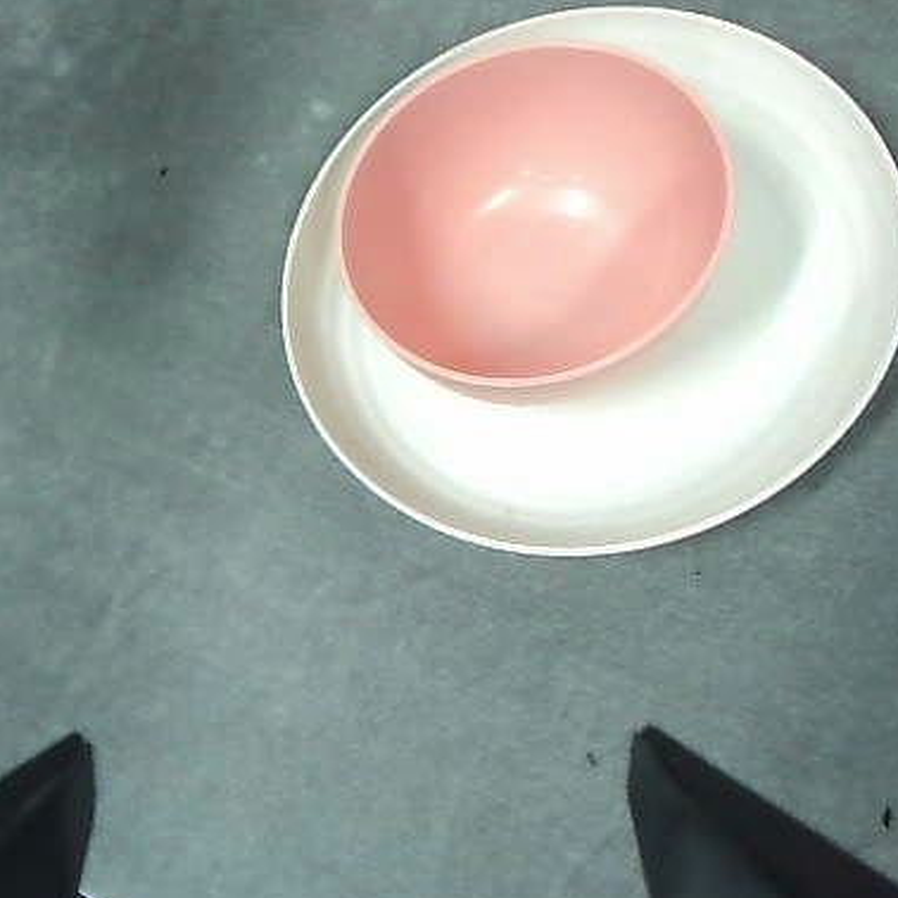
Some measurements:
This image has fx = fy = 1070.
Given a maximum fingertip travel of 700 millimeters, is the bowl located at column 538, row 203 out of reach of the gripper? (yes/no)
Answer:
no
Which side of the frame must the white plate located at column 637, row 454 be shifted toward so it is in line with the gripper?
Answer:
left
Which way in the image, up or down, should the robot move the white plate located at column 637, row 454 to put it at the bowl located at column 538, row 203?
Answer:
up
